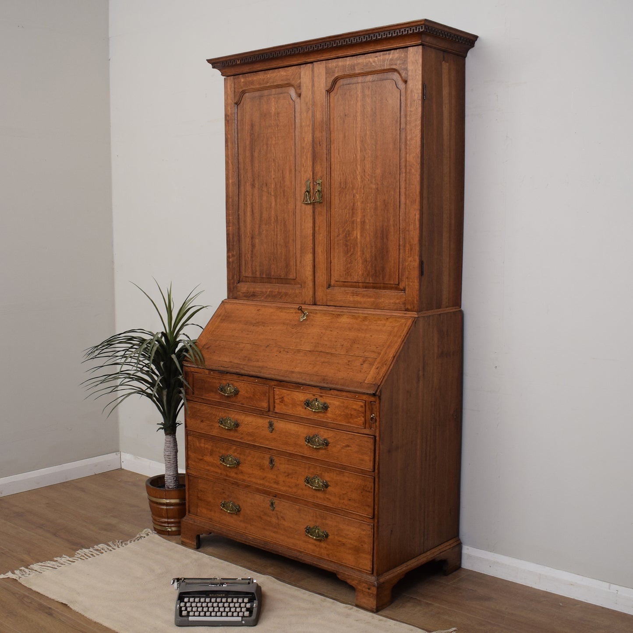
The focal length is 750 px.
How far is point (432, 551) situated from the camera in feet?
9.62

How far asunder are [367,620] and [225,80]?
224 cm

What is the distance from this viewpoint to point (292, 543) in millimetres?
2902

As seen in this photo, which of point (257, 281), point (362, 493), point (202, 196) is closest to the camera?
point (362, 493)

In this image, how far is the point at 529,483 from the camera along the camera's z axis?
2922 millimetres

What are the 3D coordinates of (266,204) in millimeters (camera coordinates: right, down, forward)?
(-210, -466, 3143)

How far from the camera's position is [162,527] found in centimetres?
344

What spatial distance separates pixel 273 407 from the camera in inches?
114

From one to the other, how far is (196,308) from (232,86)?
127 cm

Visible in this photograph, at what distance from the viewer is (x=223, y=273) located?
3863 mm

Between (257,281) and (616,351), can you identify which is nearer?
(616,351)

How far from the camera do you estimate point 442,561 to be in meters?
3.05

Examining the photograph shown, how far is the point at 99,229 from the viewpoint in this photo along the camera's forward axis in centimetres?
436

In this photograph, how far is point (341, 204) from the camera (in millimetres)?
2912

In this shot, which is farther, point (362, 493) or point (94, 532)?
point (94, 532)

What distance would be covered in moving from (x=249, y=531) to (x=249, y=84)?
1839mm

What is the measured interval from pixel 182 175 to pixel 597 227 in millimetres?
2229

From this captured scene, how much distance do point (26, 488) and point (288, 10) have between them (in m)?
2.80

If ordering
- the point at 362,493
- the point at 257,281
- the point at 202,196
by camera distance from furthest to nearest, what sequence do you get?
the point at 202,196
the point at 257,281
the point at 362,493

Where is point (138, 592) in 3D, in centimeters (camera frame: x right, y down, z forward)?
(-67, 104, 286)

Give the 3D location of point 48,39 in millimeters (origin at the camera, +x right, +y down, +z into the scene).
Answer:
(-1447, -1497, 4066)

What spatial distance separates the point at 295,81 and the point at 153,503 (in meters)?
1.96

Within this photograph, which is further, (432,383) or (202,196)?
(202,196)
